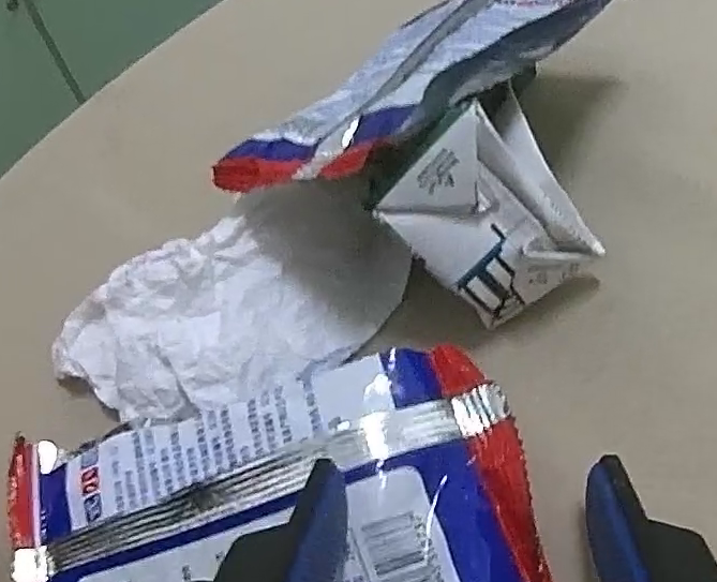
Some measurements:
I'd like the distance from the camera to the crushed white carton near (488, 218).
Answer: 151 mm or so.
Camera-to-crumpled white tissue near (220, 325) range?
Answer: Close to 171 mm.
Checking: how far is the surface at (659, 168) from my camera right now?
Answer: The surface at (659, 168) sits about 185 mm away.
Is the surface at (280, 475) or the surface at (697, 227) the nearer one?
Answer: The surface at (280, 475), by the look of it.
